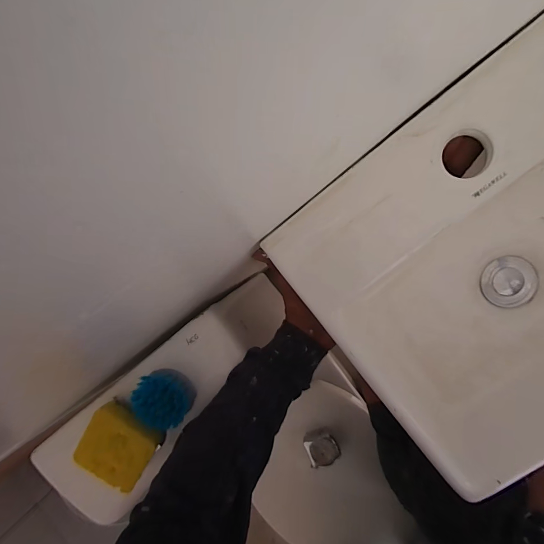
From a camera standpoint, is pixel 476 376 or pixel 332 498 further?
pixel 332 498

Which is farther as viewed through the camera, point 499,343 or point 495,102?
point 499,343

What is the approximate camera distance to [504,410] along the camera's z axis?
12.70 inches

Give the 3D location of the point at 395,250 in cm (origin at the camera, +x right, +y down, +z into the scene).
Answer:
(10.3, -1.8, 27.8)

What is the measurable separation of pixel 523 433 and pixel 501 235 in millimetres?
188

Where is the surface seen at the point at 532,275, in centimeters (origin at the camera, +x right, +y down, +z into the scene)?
(26.7, 0.3, 34.3)

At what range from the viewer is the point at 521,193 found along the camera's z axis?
0.33 m

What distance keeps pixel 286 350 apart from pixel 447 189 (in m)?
0.22

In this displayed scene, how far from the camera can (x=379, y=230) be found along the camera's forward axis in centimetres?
27.8

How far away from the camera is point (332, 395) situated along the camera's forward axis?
0.76 m

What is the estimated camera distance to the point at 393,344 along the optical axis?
349 mm

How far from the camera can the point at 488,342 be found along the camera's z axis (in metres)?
0.34

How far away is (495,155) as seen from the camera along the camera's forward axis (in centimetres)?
25.7

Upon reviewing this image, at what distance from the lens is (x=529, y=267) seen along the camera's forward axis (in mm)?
342

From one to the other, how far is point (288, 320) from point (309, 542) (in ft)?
2.10

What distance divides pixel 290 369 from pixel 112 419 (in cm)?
20.6

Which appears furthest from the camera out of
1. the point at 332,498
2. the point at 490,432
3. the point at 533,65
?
the point at 332,498

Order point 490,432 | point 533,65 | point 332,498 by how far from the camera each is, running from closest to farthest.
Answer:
point 533,65 < point 490,432 < point 332,498

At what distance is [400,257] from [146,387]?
296 mm

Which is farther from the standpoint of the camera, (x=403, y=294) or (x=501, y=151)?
(x=403, y=294)

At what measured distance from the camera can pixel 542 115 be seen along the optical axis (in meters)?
0.25

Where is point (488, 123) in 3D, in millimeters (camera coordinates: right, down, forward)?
(167, -114, 258)

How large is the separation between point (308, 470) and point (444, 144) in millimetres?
729
